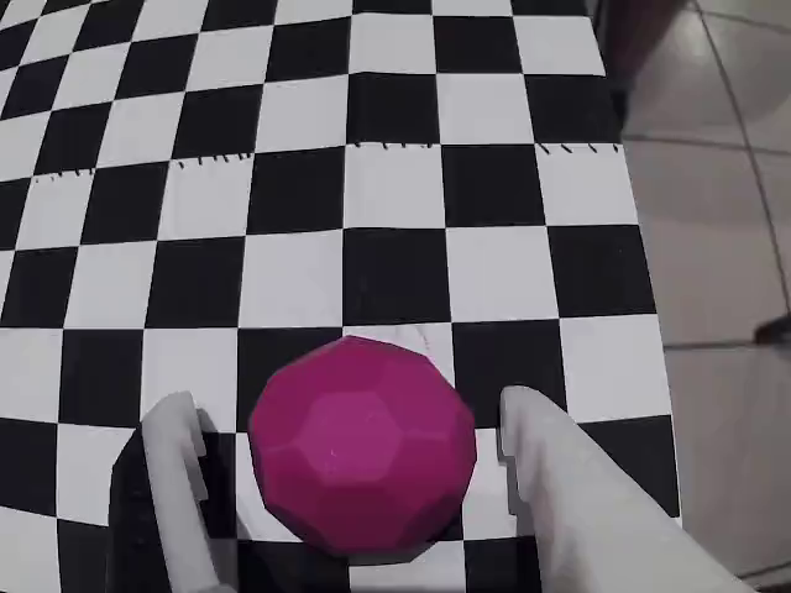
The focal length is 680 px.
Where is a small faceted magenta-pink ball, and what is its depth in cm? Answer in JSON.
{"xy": [363, 433], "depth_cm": 8.5}
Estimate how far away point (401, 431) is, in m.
0.09
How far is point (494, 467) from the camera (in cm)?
11.5
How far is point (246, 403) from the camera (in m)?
0.12
